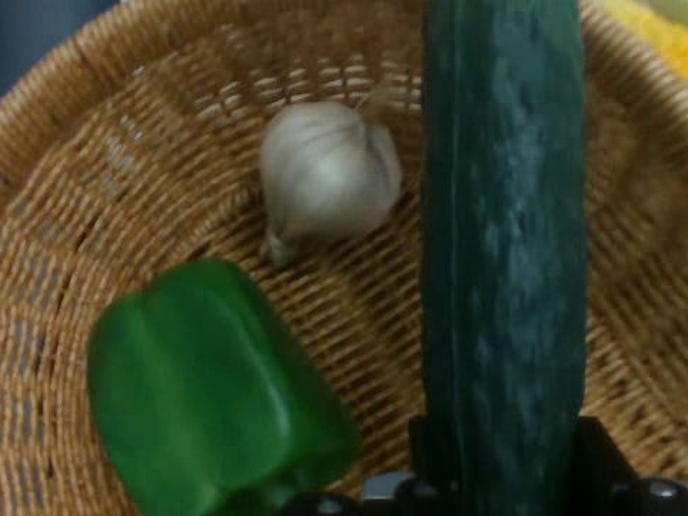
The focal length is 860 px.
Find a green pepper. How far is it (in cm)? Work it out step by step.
Location: (215, 402)
Opposite edges: (110, 460), (299, 346)
Span in pixels = sqrt((299 - 110)**2 + (460 - 346)**2) = 221 px
True span ~ 6.5 cm
Distance from the camera = focal length * true span / span in pixels = 860 * 6.5 / 221 = 25.3 cm
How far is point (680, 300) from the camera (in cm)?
26.0
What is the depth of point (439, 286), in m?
0.16
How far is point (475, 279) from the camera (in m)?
0.15
